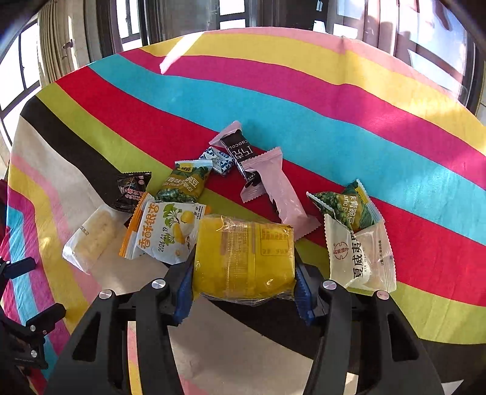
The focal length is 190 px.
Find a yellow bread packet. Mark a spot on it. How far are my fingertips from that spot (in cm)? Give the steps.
Where the fingertips would meet: at (245, 254), depth ~ 12.9 cm
Yellow bread packet: at (243, 259), depth ~ 9.0 cm
Ahead = object depth - fingertip depth = 9.0 - 12.9 = -3.9 cm
Right of the fingertips ~ -0.1 cm
Down from the fingertips ~ -0.8 cm
Straight-line distance = sqrt(ahead**2 + right**2 + down**2) = sqrt((-3.9)**2 + (-0.1)**2 + (-0.8)**2) = 4.0 cm
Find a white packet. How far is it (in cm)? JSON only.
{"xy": [167, 231], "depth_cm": 13.4}
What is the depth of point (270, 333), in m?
0.105
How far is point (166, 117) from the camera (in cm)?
23.3
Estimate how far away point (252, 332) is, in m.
0.106
